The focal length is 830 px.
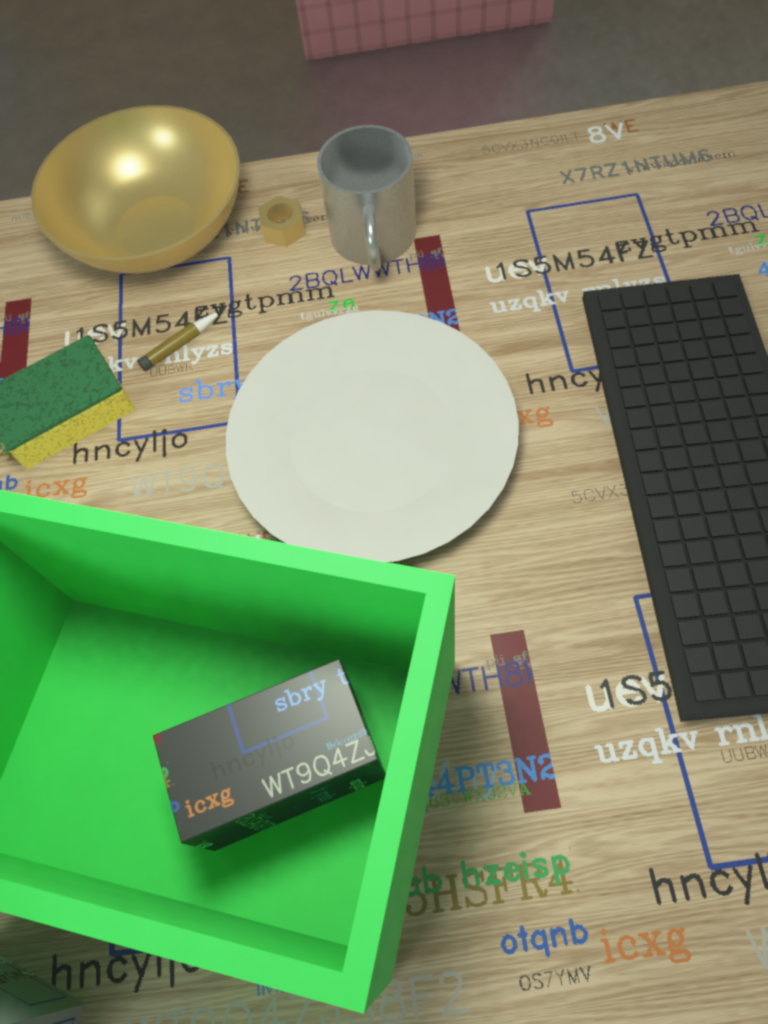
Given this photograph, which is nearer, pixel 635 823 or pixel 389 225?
pixel 635 823

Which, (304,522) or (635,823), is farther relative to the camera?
(304,522)

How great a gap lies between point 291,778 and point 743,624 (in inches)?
12.48

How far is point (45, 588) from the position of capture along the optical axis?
0.58 meters

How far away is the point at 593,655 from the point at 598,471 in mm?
146

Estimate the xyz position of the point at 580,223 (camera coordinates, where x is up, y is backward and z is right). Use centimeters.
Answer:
(26.0, -74.4, 17.7)

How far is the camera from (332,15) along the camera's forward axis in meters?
1.74

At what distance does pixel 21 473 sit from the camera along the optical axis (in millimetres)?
675

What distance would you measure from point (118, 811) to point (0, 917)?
0.09 m

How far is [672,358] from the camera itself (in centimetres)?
65.5

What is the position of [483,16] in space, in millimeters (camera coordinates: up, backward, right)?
(1070, -1785, 215)

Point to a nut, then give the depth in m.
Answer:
(280, 213), 0.766 m

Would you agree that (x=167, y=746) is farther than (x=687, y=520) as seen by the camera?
No

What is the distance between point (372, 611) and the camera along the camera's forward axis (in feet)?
1.55

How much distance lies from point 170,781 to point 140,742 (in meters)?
0.10

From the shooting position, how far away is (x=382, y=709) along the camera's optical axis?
0.57 meters

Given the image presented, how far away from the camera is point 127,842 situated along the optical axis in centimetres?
54.2

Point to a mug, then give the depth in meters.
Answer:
[371,210], 0.673 meters

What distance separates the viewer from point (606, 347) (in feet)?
2.19
